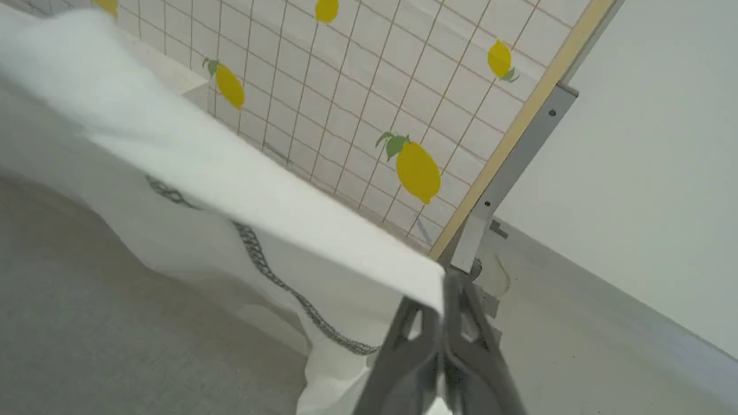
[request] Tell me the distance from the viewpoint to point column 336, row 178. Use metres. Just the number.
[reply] 0.778
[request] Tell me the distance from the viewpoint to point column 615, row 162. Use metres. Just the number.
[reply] 0.719
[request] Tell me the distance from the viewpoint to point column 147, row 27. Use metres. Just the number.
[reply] 0.780
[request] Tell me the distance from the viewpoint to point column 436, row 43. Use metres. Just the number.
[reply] 0.572
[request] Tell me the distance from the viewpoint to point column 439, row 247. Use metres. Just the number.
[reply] 0.761
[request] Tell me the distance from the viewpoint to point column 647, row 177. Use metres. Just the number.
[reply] 0.705
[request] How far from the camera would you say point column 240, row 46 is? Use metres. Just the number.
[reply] 0.716
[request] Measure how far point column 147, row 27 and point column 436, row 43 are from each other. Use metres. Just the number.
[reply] 0.501
